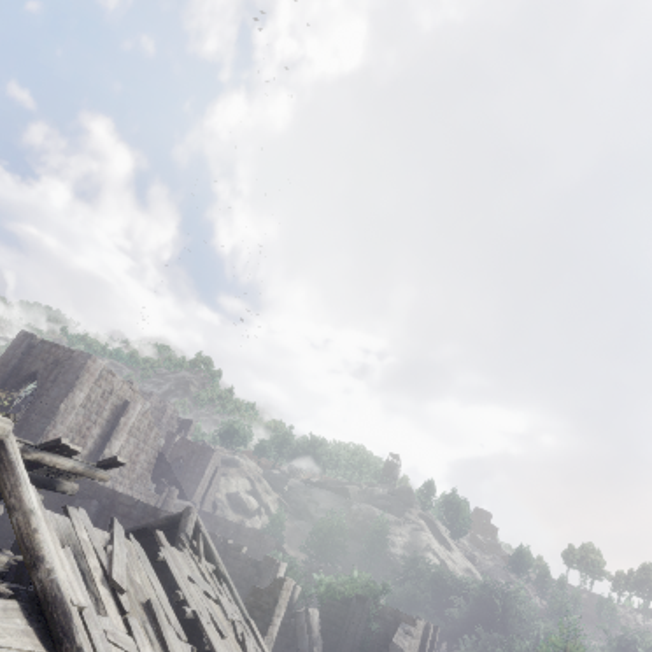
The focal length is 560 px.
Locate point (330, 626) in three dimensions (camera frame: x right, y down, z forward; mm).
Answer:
(273, 20544, 41185)

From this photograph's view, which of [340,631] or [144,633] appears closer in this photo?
[144,633]

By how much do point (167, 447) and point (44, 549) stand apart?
57.5m

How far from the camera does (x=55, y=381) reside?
31906mm

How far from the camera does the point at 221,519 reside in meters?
61.8

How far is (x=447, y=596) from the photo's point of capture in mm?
74662

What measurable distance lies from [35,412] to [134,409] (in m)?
6.54

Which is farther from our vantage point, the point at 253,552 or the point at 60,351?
the point at 253,552

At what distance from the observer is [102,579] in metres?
10.5

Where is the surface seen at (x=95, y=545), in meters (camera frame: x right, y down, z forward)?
(-4.33, 4.07, 10.99)

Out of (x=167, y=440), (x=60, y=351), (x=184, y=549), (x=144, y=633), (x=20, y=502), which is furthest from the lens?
(x=167, y=440)

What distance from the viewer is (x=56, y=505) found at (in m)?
28.7

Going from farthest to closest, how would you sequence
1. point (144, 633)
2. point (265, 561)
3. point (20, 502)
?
1. point (265, 561)
2. point (144, 633)
3. point (20, 502)

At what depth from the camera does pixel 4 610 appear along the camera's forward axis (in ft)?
26.8

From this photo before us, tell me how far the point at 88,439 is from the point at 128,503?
8026mm

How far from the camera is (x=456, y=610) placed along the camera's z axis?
68.4 metres

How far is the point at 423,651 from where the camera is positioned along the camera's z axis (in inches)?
1362

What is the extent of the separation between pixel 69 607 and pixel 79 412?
86.0 feet

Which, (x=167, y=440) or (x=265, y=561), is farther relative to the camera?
(x=167, y=440)

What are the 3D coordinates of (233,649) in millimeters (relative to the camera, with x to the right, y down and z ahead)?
(-2227, 7702, 14395)

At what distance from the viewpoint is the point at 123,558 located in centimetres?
1157

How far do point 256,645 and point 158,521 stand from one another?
188 inches

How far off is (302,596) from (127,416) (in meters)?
19.9
